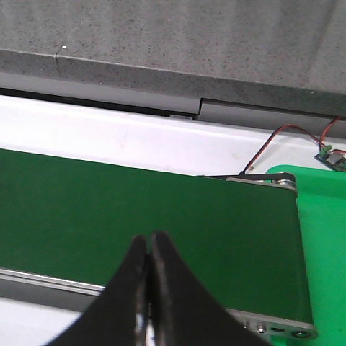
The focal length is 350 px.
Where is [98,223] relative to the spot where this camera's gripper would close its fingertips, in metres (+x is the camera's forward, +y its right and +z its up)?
(0.241, -0.070, -0.023)

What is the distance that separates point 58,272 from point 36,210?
75 millimetres

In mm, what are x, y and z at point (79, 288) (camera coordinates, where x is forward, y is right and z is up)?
(317, -84, -104)

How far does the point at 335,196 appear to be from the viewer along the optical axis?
1.612 ft

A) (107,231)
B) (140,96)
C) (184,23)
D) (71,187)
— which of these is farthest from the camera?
(184,23)

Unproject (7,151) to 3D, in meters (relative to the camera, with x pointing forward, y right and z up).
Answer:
(0.412, -0.197, 0.025)

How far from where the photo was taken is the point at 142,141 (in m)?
0.537

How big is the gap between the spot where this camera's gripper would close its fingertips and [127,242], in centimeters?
23.6

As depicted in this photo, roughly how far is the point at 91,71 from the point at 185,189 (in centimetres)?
25.5

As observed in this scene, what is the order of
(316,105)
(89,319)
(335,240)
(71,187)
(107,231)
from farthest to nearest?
(316,105)
(335,240)
(71,187)
(107,231)
(89,319)

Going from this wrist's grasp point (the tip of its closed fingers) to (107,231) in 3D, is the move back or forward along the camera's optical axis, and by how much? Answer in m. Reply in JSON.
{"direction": "forward", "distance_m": 0.235}

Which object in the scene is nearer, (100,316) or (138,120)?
(100,316)

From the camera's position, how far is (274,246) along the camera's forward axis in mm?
358

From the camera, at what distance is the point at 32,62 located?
525 millimetres

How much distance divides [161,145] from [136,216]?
19.0 cm

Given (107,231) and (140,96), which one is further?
(140,96)

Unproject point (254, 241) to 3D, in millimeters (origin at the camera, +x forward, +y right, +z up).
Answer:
(360, 79, -68)

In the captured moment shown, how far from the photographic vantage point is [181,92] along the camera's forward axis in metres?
0.534

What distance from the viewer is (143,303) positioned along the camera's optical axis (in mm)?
74

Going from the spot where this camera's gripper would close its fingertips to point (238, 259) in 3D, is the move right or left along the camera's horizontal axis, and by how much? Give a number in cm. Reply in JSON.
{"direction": "right", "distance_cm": 6.7}

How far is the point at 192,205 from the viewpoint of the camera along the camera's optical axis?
38.3 centimetres

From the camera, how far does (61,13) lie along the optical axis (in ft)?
2.000

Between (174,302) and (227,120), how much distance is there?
20.70 inches

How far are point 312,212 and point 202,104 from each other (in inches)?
8.90

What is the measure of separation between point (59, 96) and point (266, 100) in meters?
0.332

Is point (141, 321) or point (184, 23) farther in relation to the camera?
point (184, 23)

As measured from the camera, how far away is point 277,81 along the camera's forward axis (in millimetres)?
512
